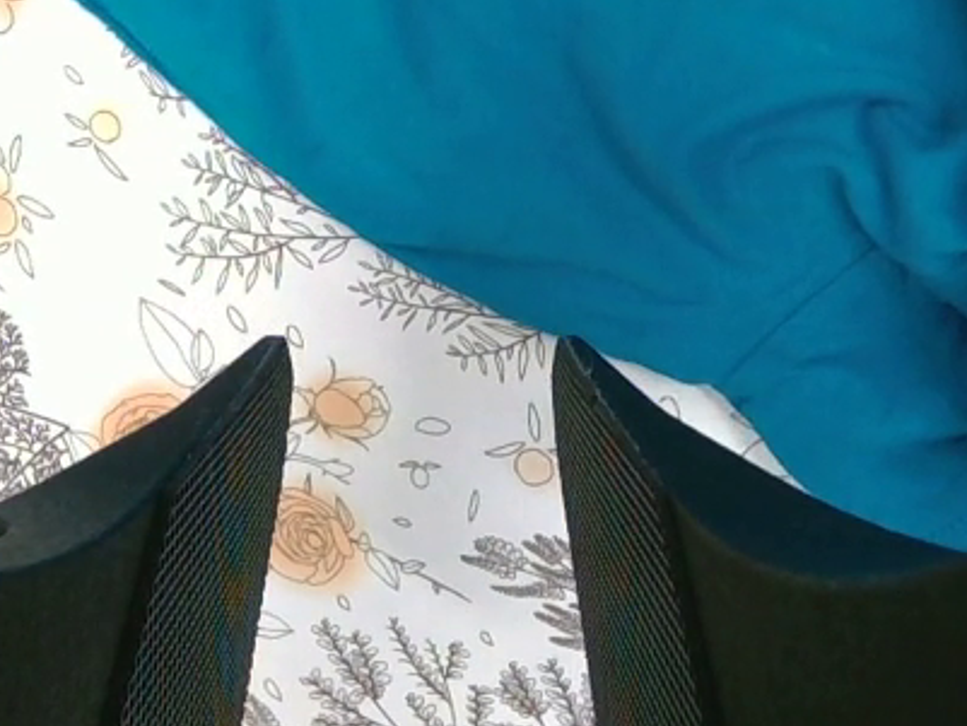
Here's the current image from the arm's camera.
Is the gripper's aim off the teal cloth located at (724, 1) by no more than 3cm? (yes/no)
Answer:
No.
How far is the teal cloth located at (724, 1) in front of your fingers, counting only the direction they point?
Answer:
7.4cm.
